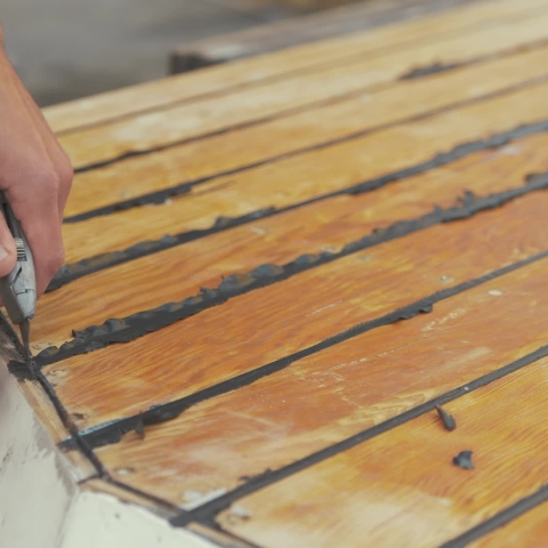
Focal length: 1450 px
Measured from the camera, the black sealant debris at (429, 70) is 1.13 meters away.
